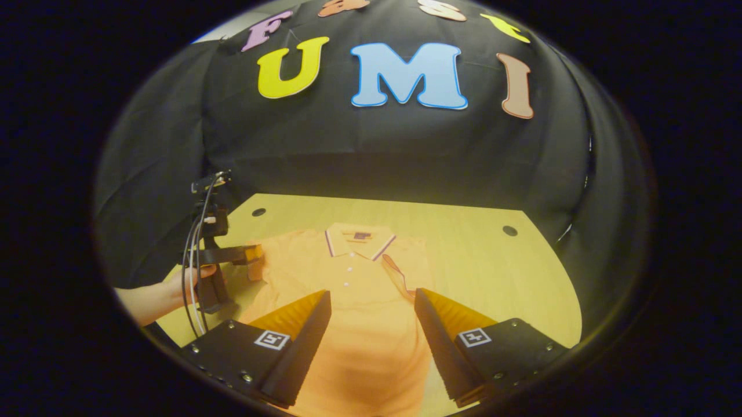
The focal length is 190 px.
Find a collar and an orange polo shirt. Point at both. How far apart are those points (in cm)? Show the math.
Collar: pixel (377, 236), depth ≈ 45.3 cm
Orange polo shirt: pixel (351, 259), depth ≈ 39.2 cm
Difference across the image ≈ 7.7 cm
Depth difference = 45.3 - 39.2 = 6.1 cm
Total distance = √(difference across the image² + depth difference²) = √(7.7² + 6.1²) = 9.8 cm
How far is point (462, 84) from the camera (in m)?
0.379
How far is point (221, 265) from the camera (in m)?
0.339
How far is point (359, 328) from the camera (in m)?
0.252
